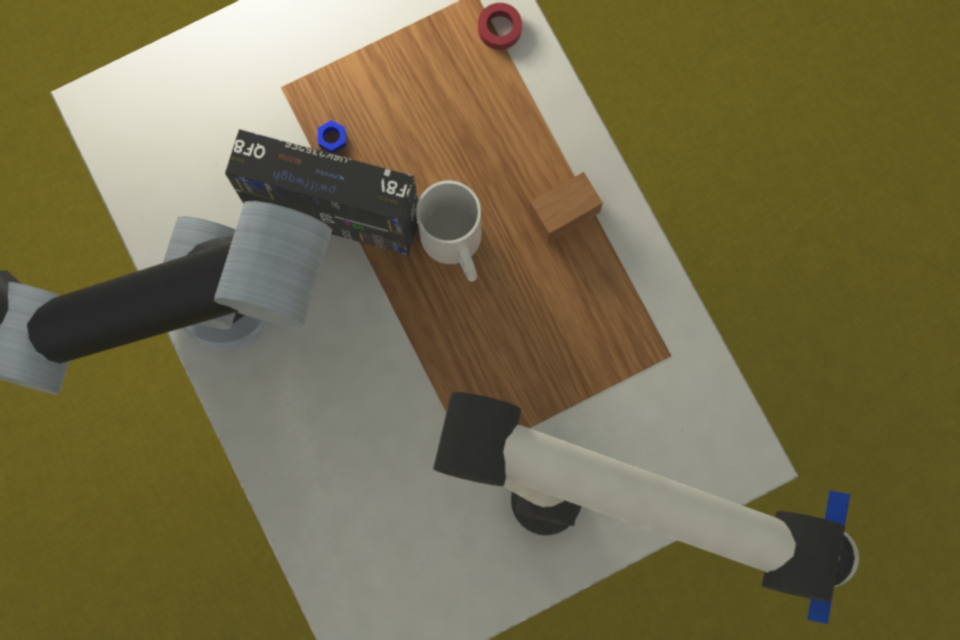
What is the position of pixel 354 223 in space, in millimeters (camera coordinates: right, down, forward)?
(-140, -107, 1770)

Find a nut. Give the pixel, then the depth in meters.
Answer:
(327, 129), 1.877 meters

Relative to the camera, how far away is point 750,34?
2.696 meters

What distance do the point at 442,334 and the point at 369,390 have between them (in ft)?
0.349

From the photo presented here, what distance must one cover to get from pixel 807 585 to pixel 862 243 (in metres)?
1.382

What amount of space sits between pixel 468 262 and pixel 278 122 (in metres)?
0.311

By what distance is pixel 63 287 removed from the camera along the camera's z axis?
2.625 meters

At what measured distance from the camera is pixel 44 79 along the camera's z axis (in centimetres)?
269.0

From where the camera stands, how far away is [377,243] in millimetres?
1841

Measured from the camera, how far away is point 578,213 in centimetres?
181.8

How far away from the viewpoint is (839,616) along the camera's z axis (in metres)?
2.520

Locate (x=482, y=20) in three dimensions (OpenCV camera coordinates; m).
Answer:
(0.003, -0.356, 1.891)

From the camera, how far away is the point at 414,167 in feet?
6.163

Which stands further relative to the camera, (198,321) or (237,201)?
(237,201)

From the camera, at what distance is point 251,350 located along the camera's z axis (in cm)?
184.1

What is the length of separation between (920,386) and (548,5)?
0.888 meters

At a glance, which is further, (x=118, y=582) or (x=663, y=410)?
(x=118, y=582)

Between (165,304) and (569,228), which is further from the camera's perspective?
(569,228)
